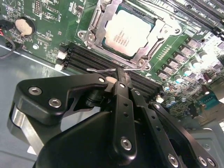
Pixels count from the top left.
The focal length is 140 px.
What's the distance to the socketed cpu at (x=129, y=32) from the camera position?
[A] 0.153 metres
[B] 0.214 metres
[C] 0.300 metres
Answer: [A]
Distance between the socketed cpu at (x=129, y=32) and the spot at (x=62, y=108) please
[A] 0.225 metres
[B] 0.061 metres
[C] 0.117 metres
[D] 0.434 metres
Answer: [C]
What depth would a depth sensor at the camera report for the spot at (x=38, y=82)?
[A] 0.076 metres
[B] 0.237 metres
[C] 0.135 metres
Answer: [A]
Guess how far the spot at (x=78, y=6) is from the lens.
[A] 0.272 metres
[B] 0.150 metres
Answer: [B]
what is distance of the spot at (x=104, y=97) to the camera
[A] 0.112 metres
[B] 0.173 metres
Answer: [A]
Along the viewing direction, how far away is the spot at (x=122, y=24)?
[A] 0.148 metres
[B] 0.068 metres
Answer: [A]
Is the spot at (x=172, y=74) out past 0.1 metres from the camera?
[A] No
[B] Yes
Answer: [B]
